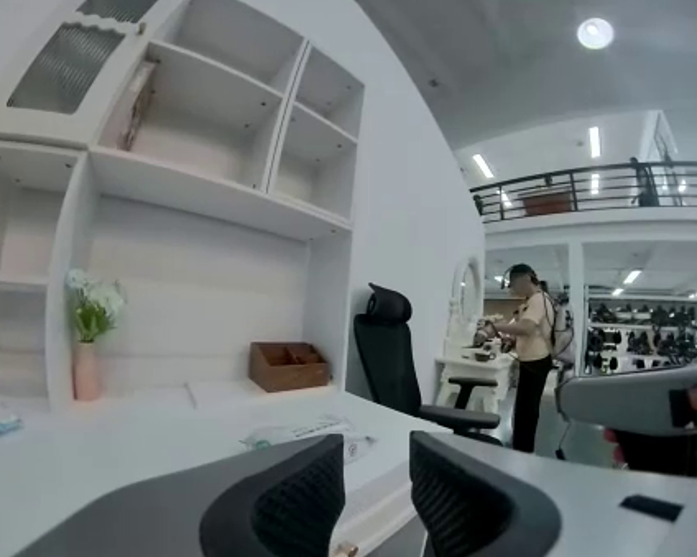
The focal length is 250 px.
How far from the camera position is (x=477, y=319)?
2.052 metres

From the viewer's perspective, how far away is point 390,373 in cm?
96.2

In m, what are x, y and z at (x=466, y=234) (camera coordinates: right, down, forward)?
(1.026, -0.418, 2.055)

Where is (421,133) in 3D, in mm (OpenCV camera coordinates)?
(502, -1071, 1671)

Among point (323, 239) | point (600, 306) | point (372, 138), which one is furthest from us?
point (600, 306)

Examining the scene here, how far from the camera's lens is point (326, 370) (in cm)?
71.6

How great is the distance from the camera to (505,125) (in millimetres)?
3769

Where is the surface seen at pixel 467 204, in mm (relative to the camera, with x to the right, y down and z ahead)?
(1101, -729, 2171)

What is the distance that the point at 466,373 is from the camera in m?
1.379

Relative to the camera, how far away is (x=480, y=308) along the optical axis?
2149 mm

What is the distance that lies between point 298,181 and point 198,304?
566mm

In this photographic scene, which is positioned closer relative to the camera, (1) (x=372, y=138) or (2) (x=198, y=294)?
(2) (x=198, y=294)

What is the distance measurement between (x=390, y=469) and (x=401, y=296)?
0.931 meters

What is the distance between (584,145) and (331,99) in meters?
5.233

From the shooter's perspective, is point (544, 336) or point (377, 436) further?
point (544, 336)

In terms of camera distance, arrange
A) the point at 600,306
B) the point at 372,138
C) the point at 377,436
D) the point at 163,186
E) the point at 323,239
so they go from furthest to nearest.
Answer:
the point at 600,306 > the point at 372,138 > the point at 323,239 > the point at 163,186 > the point at 377,436

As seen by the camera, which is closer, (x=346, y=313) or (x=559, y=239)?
(x=346, y=313)

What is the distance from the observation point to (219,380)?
68.3 centimetres

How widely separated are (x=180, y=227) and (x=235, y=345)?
0.391m

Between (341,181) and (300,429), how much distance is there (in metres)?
0.767

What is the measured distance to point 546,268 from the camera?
3.682 meters

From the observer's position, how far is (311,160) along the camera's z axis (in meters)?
0.943

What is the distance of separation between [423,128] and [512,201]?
362.6cm
